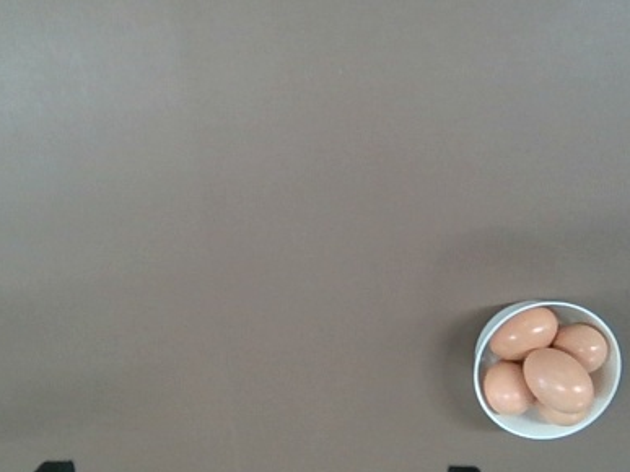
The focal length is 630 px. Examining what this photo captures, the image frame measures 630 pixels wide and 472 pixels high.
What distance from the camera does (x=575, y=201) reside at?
526 mm

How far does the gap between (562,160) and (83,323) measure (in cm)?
43.1

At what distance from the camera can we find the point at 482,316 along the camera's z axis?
1.789 feet

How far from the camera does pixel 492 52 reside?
505 mm

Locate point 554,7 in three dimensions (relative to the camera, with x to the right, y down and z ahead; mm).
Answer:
(188, -180, 498)

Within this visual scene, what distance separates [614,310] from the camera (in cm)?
54.2

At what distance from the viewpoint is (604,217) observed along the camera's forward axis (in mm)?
528

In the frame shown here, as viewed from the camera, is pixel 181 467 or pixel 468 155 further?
pixel 181 467

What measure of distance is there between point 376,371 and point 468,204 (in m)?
0.166

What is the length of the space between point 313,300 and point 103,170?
0.208 m

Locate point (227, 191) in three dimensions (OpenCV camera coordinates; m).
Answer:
(-0.074, -0.037, 0.528)

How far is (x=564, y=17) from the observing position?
49.9 cm

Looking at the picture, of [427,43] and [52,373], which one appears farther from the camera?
[52,373]

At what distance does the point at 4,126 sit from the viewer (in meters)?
0.520

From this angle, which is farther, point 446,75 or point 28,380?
point 28,380

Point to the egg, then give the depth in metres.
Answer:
(555, 378), 0.482 metres

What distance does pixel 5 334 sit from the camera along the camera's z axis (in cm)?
55.3

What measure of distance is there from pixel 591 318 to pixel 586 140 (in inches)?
5.70
